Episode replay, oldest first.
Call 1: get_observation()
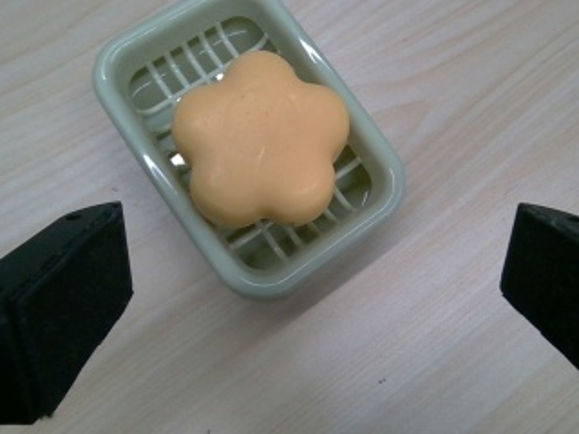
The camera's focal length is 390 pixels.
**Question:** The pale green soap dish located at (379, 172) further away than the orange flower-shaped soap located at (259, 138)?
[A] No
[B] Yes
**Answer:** [B] Yes

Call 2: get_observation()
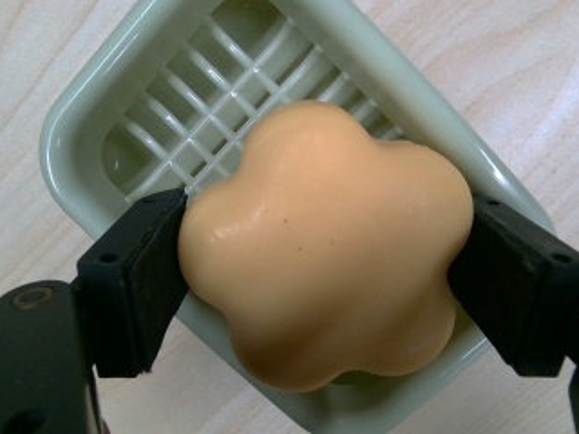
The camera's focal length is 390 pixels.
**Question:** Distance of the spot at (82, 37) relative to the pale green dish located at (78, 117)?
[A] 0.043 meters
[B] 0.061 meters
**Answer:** [A] 0.043 meters

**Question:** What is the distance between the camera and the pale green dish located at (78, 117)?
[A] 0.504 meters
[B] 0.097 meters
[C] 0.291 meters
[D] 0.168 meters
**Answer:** [B] 0.097 meters

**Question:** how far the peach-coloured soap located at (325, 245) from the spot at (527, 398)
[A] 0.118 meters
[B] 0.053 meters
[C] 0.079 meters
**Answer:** [A] 0.118 meters

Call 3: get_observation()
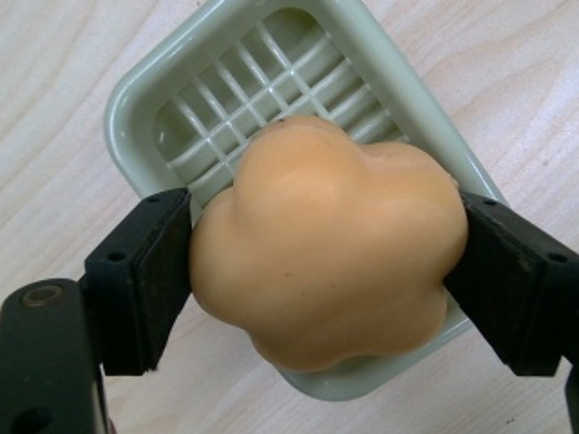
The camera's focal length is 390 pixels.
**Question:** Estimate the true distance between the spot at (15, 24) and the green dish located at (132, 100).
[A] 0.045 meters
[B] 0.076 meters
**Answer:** [B] 0.076 meters

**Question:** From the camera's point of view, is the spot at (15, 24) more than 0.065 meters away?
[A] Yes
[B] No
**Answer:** [A] Yes

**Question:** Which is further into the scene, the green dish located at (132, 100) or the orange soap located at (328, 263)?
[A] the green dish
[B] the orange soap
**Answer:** [A] the green dish

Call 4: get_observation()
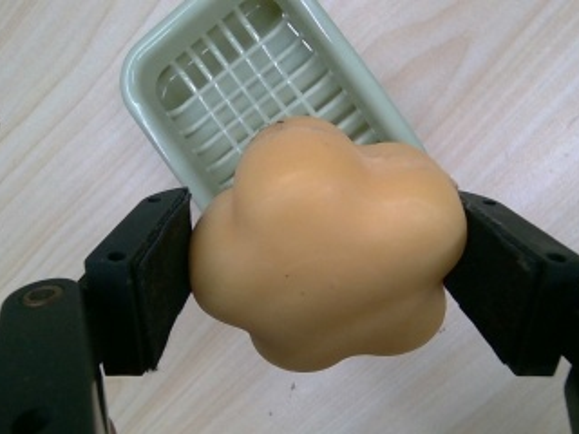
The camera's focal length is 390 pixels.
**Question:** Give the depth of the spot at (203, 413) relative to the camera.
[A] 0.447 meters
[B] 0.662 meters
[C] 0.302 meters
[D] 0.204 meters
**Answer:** [D] 0.204 meters

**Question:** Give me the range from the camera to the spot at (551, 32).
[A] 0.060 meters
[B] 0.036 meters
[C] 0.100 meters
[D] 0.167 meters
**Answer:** [D] 0.167 meters

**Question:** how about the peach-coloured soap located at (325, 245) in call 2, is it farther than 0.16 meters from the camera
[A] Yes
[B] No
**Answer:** [B] No

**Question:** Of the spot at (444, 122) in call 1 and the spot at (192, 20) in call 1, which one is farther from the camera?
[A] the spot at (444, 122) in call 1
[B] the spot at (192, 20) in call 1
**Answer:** [A] the spot at (444, 122) in call 1

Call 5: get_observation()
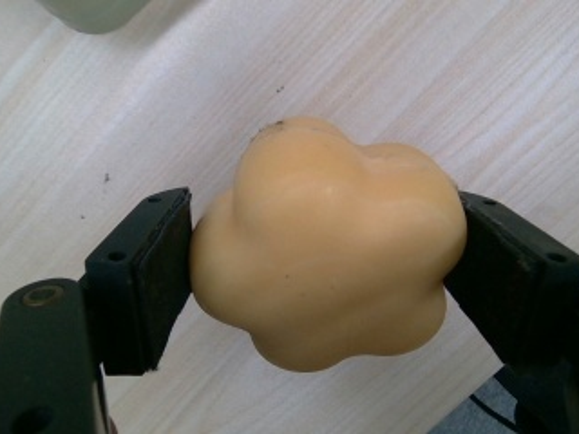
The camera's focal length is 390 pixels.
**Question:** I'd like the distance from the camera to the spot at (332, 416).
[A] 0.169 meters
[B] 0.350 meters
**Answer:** [A] 0.169 meters

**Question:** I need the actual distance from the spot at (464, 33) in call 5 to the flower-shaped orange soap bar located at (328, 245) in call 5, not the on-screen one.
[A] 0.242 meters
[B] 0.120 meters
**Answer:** [B] 0.120 meters

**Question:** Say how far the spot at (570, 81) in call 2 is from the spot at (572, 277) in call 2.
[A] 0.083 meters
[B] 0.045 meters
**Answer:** [A] 0.083 meters

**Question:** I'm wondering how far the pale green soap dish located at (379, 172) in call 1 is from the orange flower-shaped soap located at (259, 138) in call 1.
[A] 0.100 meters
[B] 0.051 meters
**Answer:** [B] 0.051 meters

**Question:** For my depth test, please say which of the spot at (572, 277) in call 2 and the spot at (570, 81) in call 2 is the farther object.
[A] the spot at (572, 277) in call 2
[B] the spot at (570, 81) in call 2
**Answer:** [B] the spot at (570, 81) in call 2

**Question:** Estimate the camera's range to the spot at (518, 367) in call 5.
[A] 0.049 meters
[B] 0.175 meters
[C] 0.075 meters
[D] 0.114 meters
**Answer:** [C] 0.075 meters

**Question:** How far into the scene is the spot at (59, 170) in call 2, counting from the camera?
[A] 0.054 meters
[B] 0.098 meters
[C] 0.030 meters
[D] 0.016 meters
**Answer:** [B] 0.098 meters

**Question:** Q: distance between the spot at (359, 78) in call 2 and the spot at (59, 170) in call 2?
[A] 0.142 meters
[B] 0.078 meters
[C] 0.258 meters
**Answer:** [B] 0.078 meters

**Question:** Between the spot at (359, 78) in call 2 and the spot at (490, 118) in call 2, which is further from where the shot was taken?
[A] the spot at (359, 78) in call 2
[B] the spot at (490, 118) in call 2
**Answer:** [B] the spot at (490, 118) in call 2

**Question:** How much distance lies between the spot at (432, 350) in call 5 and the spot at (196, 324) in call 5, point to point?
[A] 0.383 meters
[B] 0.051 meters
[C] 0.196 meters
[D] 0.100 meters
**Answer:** [D] 0.100 meters

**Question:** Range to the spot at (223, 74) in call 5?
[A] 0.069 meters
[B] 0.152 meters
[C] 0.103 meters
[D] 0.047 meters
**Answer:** [B] 0.152 meters

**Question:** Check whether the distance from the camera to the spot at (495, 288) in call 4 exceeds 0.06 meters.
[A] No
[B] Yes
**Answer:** [B] Yes

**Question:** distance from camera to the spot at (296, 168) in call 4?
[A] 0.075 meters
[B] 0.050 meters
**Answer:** [A] 0.075 meters

